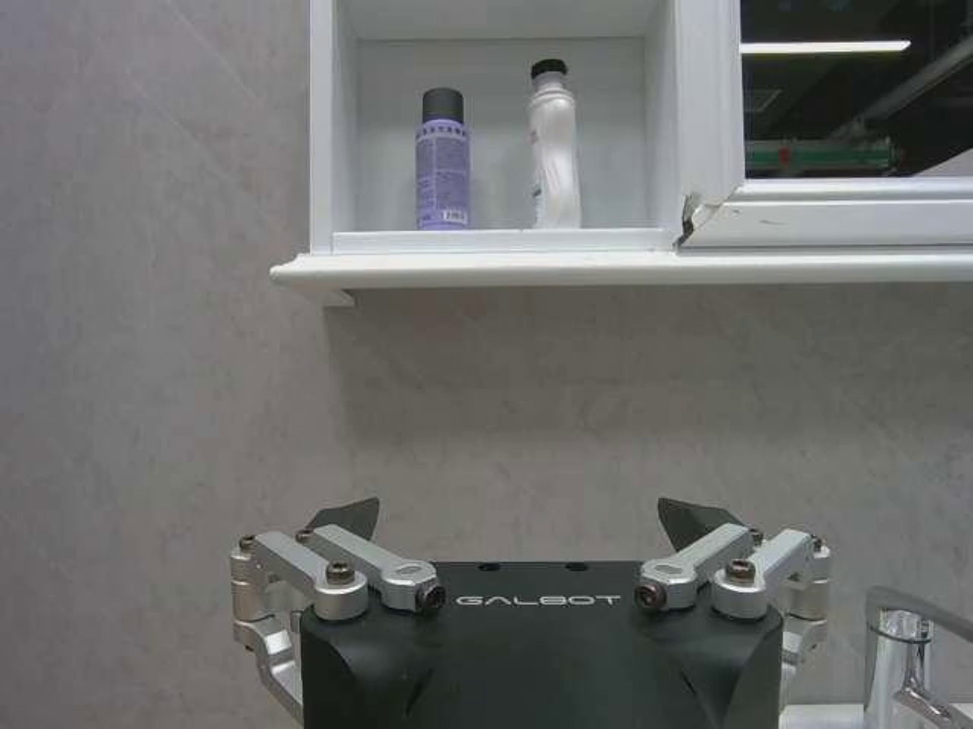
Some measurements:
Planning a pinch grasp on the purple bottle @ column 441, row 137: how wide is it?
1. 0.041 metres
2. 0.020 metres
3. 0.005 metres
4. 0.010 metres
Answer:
1
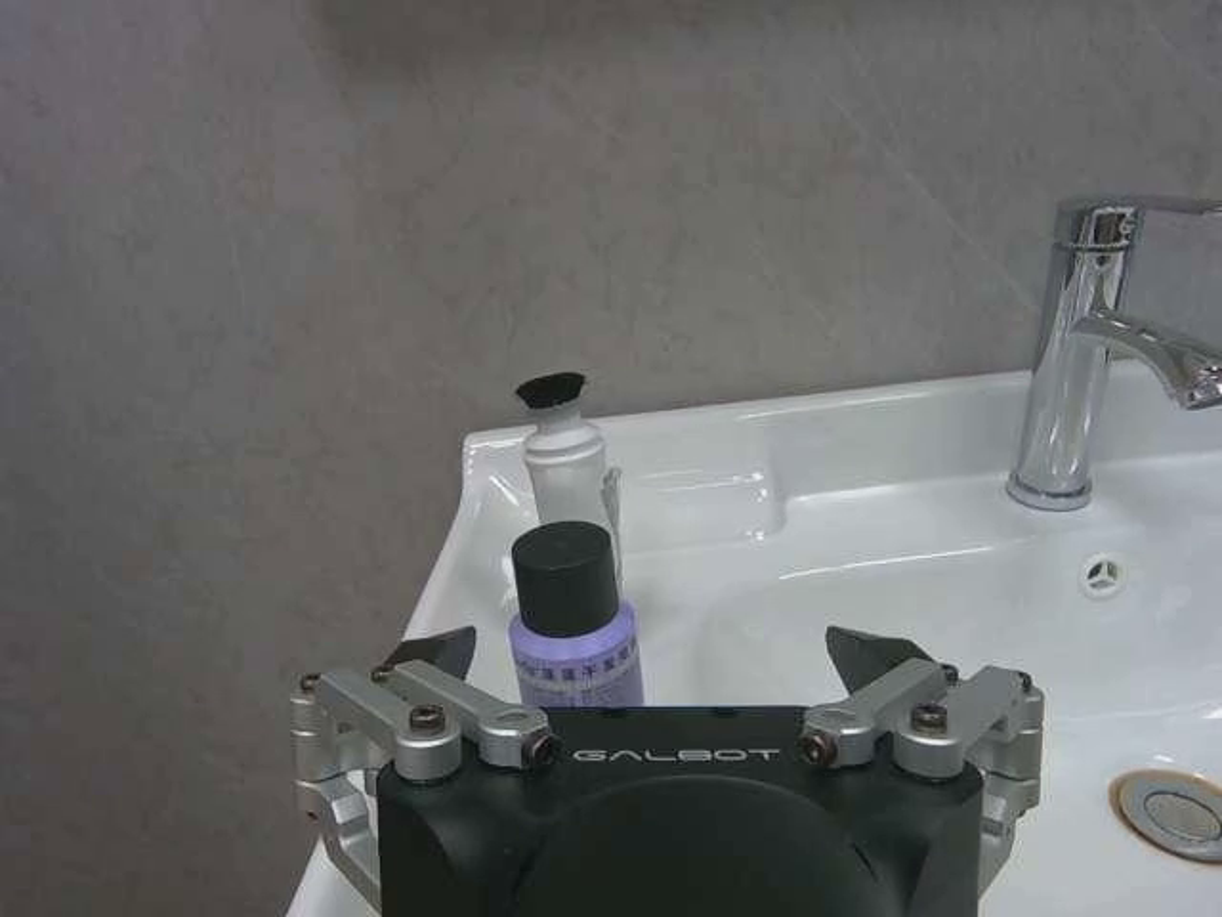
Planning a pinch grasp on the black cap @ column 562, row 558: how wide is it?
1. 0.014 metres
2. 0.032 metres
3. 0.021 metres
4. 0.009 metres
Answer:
2
